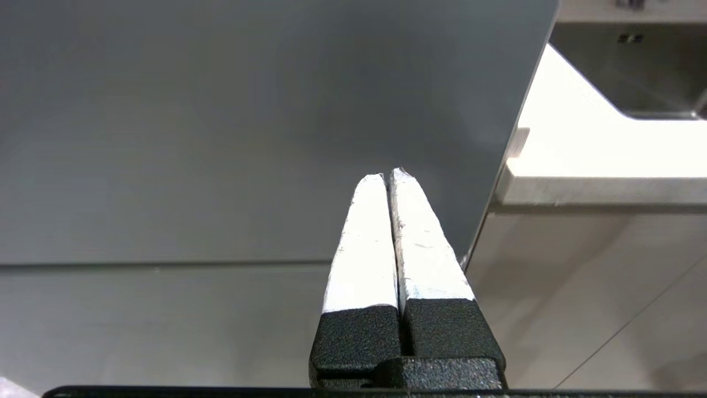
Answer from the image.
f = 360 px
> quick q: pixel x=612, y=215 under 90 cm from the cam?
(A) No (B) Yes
B
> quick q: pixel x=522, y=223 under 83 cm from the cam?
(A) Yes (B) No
A
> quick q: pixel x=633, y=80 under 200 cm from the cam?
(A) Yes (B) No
A
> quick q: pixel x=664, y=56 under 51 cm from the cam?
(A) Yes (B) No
B
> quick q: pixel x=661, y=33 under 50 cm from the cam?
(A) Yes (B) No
B
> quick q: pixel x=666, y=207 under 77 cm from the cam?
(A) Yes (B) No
A
